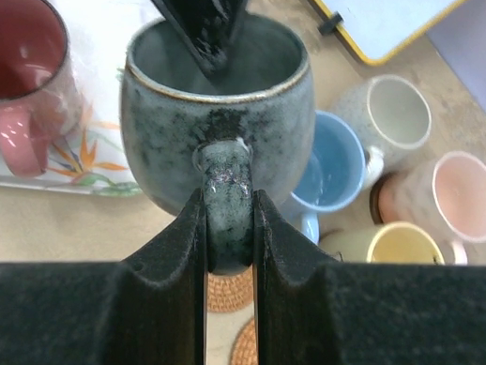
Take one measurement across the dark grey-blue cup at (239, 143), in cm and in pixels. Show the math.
Physical size ≈ 8.3 cm
Opposite edges: (125, 151), (312, 139)
Size in the image = √((312 - 125)² + (151 - 139)²) = 187 px
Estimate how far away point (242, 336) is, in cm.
34.7
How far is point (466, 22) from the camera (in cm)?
51.6
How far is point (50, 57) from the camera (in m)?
0.315
